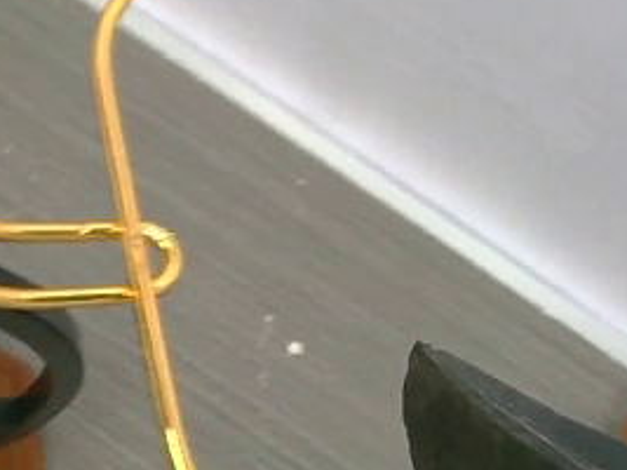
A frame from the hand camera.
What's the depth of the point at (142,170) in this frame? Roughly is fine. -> 48cm
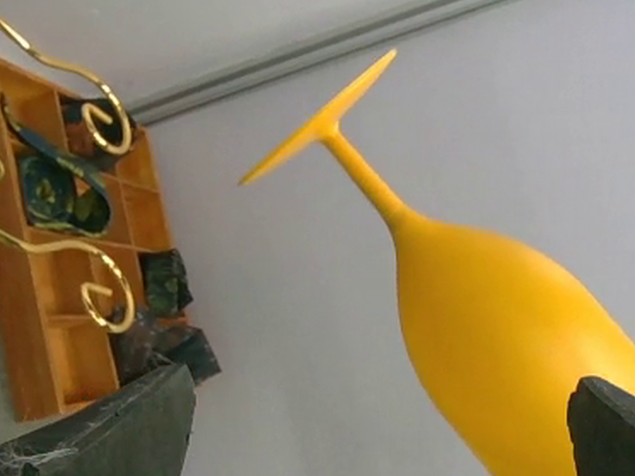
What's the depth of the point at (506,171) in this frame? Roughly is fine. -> 78cm
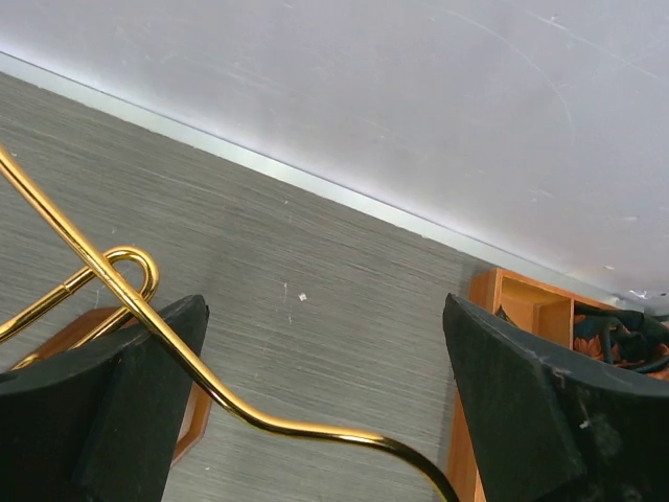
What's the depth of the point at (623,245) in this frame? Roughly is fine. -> 40cm
